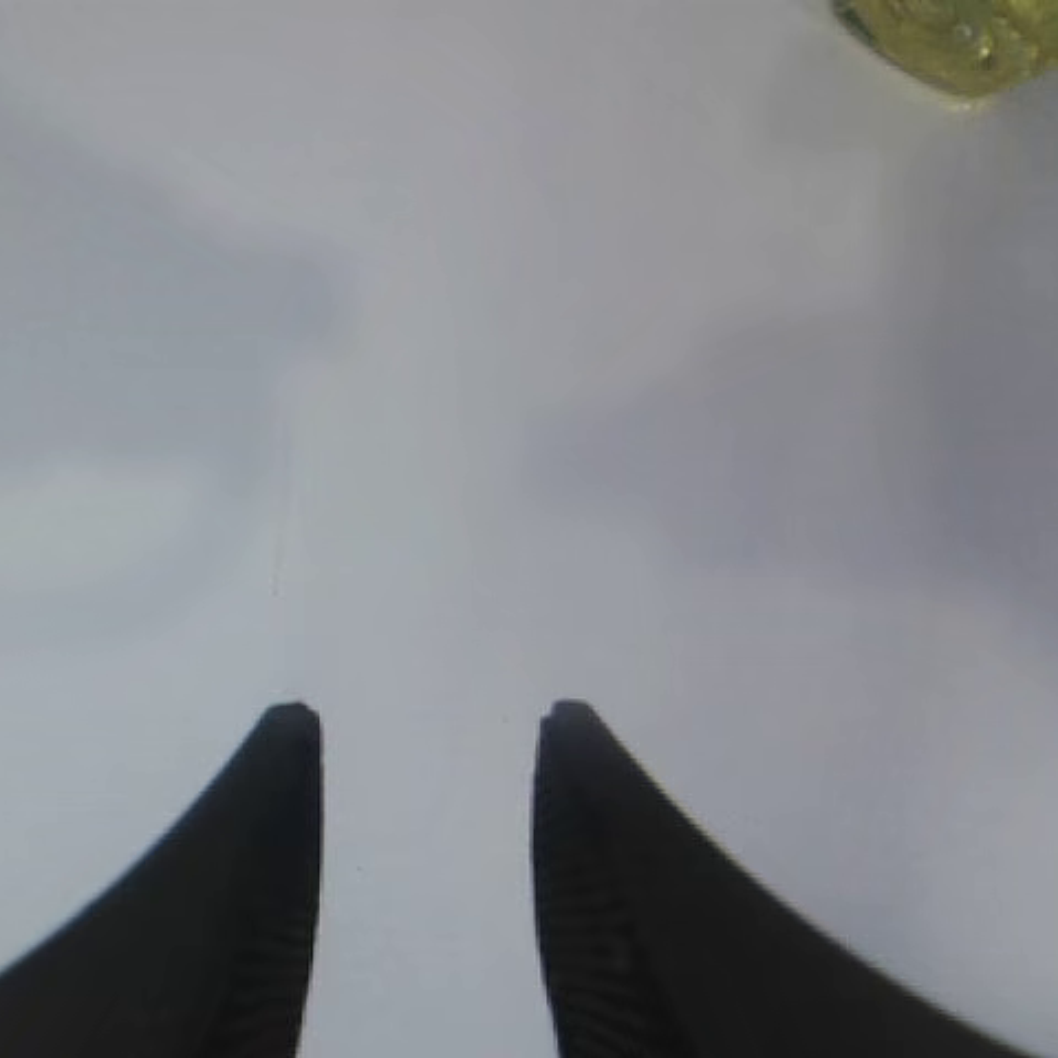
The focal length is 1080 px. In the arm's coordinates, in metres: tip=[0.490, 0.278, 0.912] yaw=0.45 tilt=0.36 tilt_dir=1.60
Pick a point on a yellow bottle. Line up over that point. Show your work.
Yellow bottle: pixel (966, 45)
Spot straight below the gripper: (329, 595)
Offset right in the picture ≈ 0.157 m
Offset up in the picture ≈ 0.139 m
Picture right, in the arm's axes = (cos(yaw), sin(yaw)) = (cos(0.45), sin(0.45)) = (0.900, 0.435)
Picture up, in the arm's axes = (-sin(yaw), cos(yaw)) = (-0.435, 0.900)
Move = offset right × picture right + offset up × picture up = 0.157 × (0.900, 0.435) + 0.139 × (-0.435, 0.900) = (0.081, 0.193) m
Target = tip + move = (0.490, 0.278) + (0.081, 0.193) = (0.571, 0.471) m
Distance to move = √(0.081² + 0.193²) = 0.209 m
Lined up before the move (within 0.02 m)? 0.209 ≥ 0.02, so no
